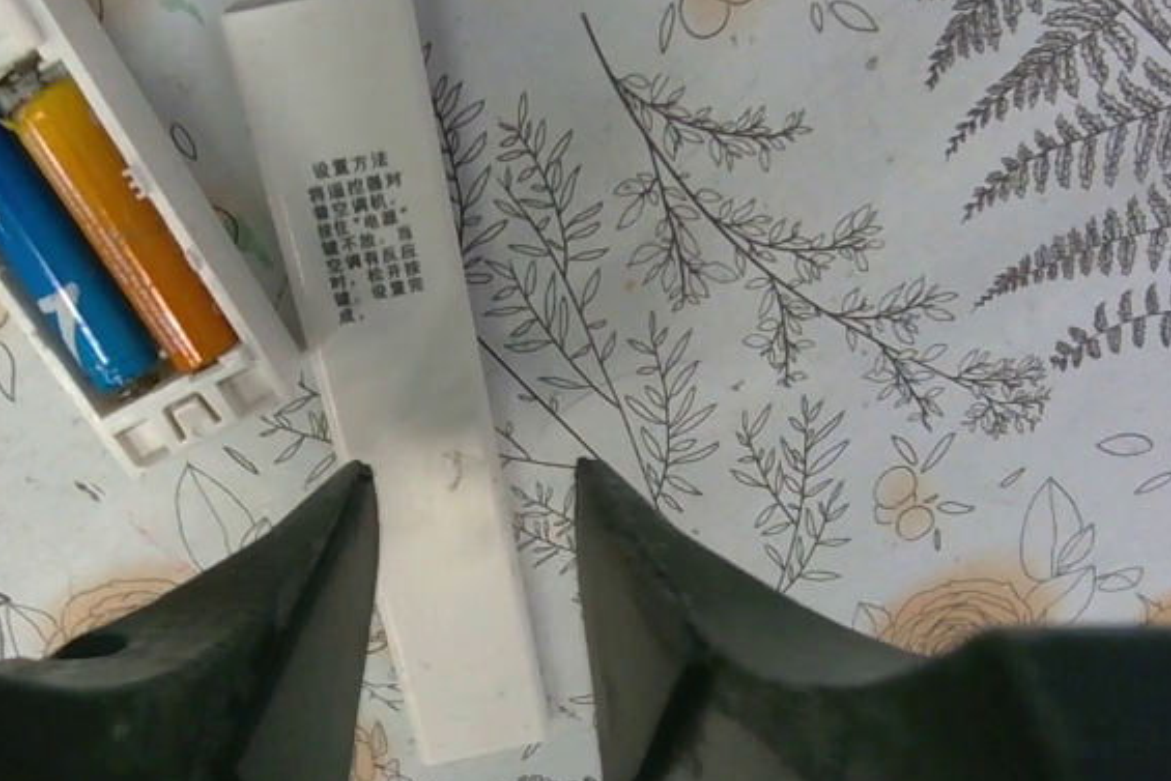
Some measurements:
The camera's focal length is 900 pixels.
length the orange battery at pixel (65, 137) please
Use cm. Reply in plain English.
A ruler laid along the orange battery at pixel (65, 137) would read about 4.3 cm.
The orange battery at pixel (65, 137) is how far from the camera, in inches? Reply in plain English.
The distance between the lens and the orange battery at pixel (65, 137) is 4.7 in.
